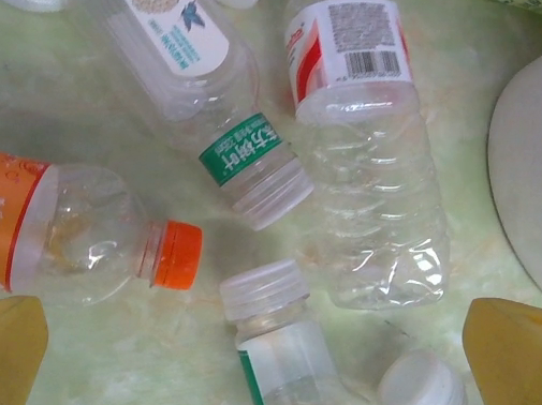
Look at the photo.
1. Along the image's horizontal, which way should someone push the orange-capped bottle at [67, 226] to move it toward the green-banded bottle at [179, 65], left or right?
right
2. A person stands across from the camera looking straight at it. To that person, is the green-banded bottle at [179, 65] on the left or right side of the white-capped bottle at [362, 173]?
right
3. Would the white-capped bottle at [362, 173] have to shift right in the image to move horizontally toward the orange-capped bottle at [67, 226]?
no
